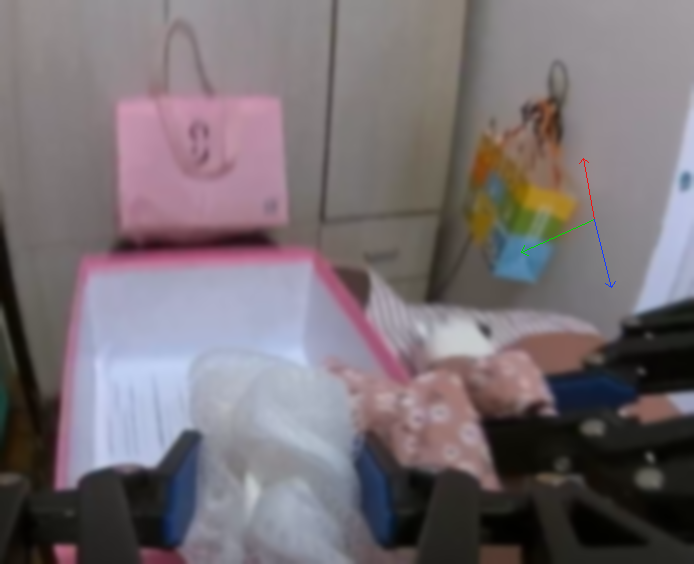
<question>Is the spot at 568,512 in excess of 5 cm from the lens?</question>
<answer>yes</answer>
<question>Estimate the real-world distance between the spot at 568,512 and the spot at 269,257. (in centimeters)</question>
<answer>40.3 cm</answer>
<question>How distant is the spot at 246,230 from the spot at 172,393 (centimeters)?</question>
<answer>60.4 cm</answer>
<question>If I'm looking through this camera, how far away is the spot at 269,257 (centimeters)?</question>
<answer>47.2 cm</answer>
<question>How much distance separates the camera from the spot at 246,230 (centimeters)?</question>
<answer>101.4 cm</answer>
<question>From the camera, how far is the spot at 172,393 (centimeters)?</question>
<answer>44.2 cm</answer>
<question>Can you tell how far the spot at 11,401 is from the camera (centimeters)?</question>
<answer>112.4 cm</answer>
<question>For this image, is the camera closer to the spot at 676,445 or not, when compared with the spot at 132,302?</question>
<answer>yes</answer>
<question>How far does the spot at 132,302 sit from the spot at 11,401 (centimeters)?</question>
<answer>95.4 cm</answer>
